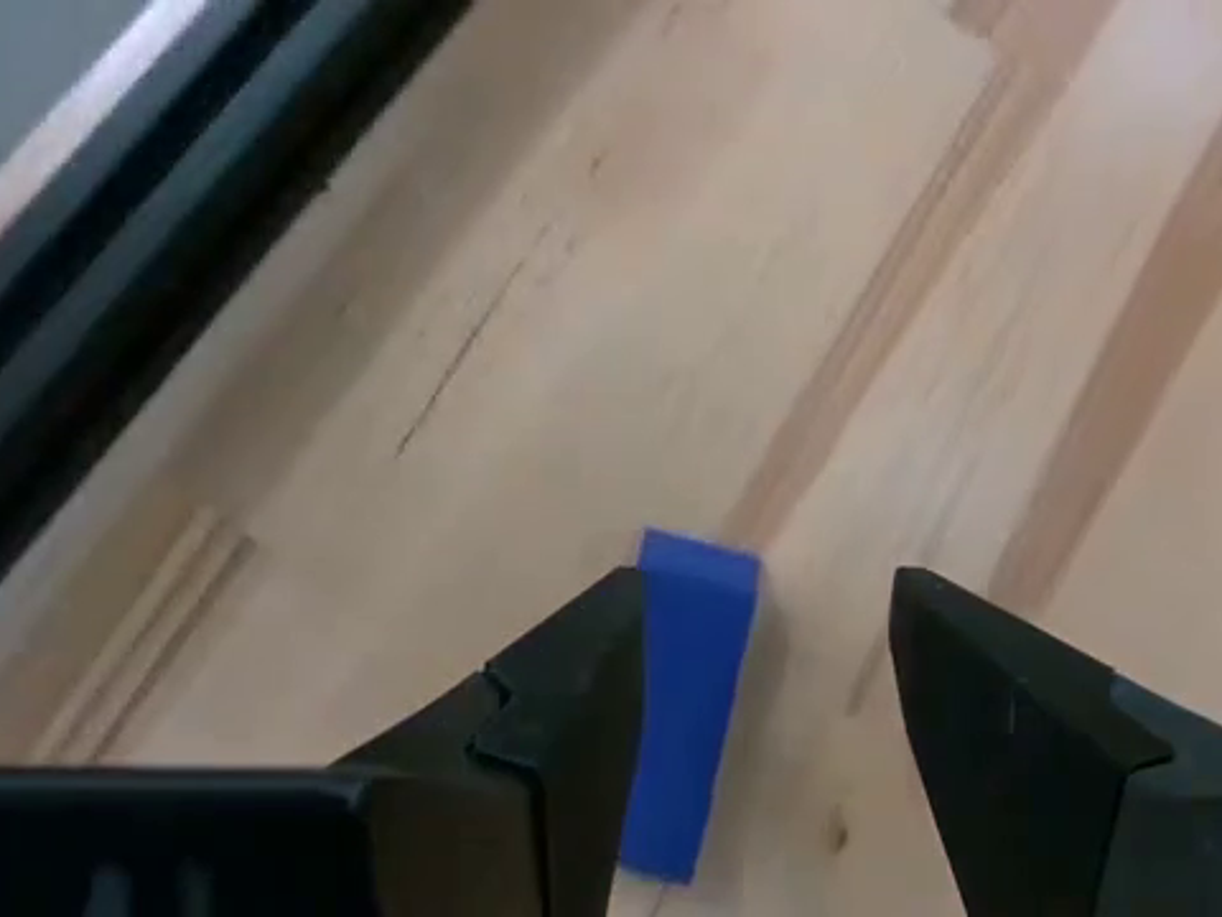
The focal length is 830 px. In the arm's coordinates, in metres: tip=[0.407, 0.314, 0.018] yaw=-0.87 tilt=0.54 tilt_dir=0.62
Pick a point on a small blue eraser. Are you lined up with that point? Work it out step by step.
Small blue eraser: at (696, 668)
Spot straight below the gripper: (767, 611)
Gap right in the picture ≈ -0.011 m
Gap up in the picture ≈ -0.008 m
Picture right, in the arm's axes = (cos(yaw), sin(yaw)) = (cos(-0.87), sin(-0.87)) = (0.645, -0.764)
Picture up, in the arm's axes = (-sin(yaw), cos(yaw)) = (0.764, 0.645)
Move = gap right × picture right + gap up × picture up = -0.011 × (0.645, -0.764) + (-0.008) × (0.764, 0.645) = (-0.013, 0.003) m
Goal = tip + move = (0.407, 0.314) + (-0.013, 0.003) = (0.394, 0.317) m
Distance to move = √((-0.013)² + 0.003²) = 0.013 m
Lined up (within 0.02 m)? 0.013 < 0.02, so yes
